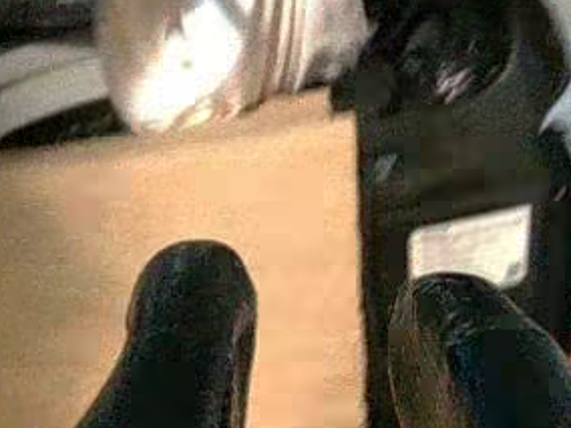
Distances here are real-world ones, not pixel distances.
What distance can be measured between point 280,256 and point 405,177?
75 millimetres

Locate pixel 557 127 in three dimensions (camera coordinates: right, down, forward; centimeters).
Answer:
(13.5, -4.3, 40.3)

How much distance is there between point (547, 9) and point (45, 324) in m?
0.31

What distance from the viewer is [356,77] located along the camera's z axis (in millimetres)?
485

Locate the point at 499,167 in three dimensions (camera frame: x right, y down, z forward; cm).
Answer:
(10.7, -2.3, 40.6)

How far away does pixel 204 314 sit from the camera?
8.4 centimetres

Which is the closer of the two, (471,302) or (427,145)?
(471,302)

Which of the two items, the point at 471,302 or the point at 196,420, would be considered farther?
the point at 471,302

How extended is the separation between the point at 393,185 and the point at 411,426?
12.30 inches

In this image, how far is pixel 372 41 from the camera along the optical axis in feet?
1.77

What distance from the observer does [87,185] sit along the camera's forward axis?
400 millimetres

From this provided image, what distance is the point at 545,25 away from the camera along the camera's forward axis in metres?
0.41

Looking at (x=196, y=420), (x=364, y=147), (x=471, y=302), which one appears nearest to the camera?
(x=196, y=420)

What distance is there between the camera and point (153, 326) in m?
0.08

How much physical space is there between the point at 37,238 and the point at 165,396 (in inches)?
14.14

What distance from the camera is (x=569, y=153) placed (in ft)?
1.34

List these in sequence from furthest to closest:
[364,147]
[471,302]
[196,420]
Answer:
1. [364,147]
2. [471,302]
3. [196,420]

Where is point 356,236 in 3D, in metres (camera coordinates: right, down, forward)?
(0.036, 0.011, 0.411)

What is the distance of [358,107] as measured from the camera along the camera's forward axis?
17.09 inches

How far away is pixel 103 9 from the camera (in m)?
0.45

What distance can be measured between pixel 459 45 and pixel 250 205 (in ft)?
0.48

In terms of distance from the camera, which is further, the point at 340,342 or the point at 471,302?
the point at 340,342

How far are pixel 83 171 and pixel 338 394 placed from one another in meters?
0.19
